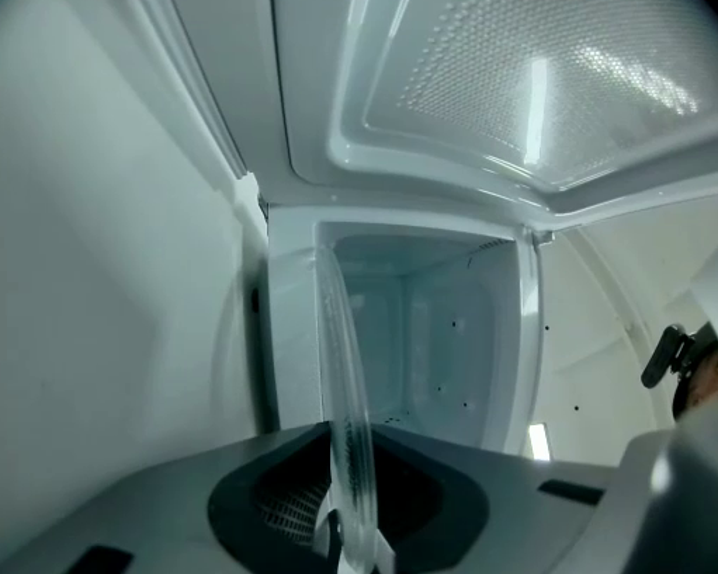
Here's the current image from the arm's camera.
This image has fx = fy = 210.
does the point at (218, 163) sit closer to the lens than the point at (351, 222) does
Return a boolean.
true

Which object lies further away from the lens, the point at (211, 156) or the point at (309, 270)?
The point at (309, 270), I'd say.

The point at (503, 350) — depth?
The point at (503, 350) sits about 0.17 m away.

Please tell me the depth of the point at (406, 198) as seen from the camera.
0.12 m.

the depth at the point at (292, 397)?
0.11 m or so.

Estimate, in the real 3D scene, the distance from the point at (292, 397) to the point at (351, 222).
Just about 0.11 m.

How far would I have to move to get from the point at (406, 198) to the point at (218, 163) in a straight line?
Somewhere around 0.10 m.

